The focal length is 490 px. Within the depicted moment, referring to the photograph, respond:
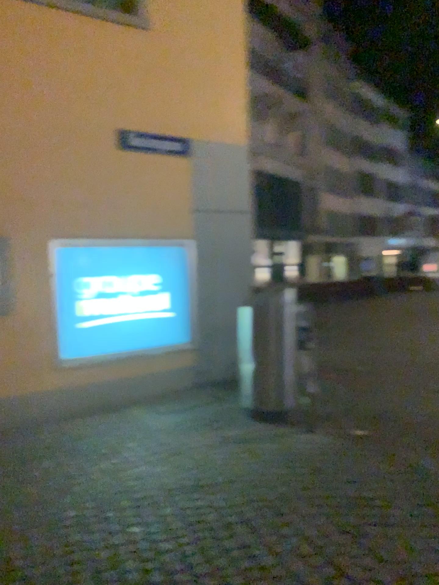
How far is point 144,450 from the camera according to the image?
3.95m

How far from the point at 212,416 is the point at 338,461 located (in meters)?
1.43

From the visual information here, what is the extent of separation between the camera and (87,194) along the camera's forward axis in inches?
197

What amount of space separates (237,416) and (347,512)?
189 centimetres

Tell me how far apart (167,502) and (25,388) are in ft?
7.32

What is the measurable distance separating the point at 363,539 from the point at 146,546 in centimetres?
117

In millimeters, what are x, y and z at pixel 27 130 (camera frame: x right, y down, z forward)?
(-1811, -1478, 4688)

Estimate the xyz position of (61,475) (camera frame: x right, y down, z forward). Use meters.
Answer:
(-1.13, 1.36, 3.56)

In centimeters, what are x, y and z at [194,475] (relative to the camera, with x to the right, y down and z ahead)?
(-17, 133, 348)

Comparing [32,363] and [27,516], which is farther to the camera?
[32,363]

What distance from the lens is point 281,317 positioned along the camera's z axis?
4.59 m

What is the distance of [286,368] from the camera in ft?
15.3

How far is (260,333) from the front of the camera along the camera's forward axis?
15.0 ft

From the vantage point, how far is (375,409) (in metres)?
4.76

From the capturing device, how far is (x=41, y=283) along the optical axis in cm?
473

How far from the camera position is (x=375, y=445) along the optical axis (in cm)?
394

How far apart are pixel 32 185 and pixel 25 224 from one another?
1.23 feet

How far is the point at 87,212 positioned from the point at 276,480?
10.3ft

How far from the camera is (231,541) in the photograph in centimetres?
268
